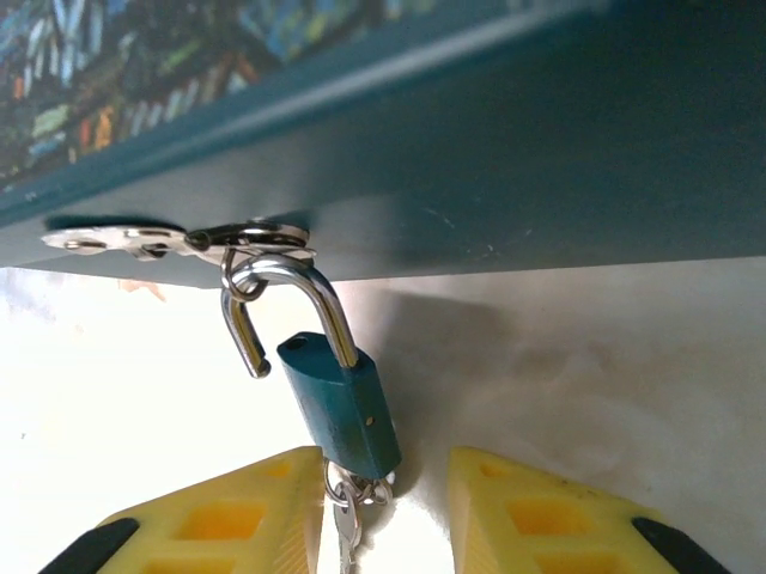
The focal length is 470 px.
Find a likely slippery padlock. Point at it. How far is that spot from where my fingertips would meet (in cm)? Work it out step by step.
Where the fingertips would meet: at (386, 469), depth ≈ 9.3 cm
Likely slippery padlock: at (341, 400), depth ≈ 8.2 cm
Forward = object depth − fingertip depth = 8.2 − 9.3 = -1.1 cm
Right of the fingertips ≈ -0.8 cm
Down from the fingertips ≈ -1.6 cm
Total distance = √(forward² + right² + down²) = √((-1.1)² + (-0.8)² + (-1.6)²) = 2.1 cm
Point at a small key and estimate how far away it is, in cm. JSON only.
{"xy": [347, 517], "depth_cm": 10.6}
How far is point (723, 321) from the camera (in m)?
0.074
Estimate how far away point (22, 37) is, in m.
0.056
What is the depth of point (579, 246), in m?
0.074
